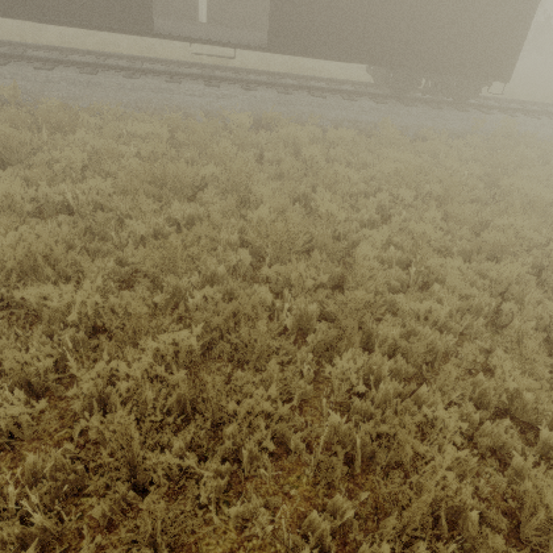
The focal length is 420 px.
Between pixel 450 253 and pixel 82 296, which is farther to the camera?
pixel 450 253

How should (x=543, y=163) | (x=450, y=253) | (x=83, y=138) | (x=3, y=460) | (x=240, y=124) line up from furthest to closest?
(x=543, y=163), (x=240, y=124), (x=83, y=138), (x=450, y=253), (x=3, y=460)

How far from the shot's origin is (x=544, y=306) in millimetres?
5637

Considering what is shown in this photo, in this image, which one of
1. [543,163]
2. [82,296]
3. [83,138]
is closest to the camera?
[82,296]

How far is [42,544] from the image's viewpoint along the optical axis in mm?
3209

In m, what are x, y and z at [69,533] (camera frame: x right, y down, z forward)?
(-1.48, 1.87, 3.27)

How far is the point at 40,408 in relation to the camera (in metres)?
3.71

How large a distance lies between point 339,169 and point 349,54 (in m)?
5.16

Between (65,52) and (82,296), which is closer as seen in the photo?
(82,296)

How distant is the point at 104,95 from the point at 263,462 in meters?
9.97

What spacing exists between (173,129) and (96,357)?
20.8ft

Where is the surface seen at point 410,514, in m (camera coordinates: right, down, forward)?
(1.01, 1.77, 3.06)

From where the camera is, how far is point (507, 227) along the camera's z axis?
7.27m

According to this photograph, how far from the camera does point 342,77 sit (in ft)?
56.6

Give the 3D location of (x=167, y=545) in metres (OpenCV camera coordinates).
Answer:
(-0.78, 1.98, 3.23)

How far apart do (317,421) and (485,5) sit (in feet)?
42.2

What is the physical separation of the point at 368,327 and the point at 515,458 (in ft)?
6.51

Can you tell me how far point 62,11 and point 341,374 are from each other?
1053cm

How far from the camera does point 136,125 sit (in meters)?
9.19

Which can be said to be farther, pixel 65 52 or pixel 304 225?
pixel 65 52

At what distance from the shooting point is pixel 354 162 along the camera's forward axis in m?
9.60

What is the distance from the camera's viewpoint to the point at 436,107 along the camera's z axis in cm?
1342

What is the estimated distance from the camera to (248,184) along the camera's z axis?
308 inches
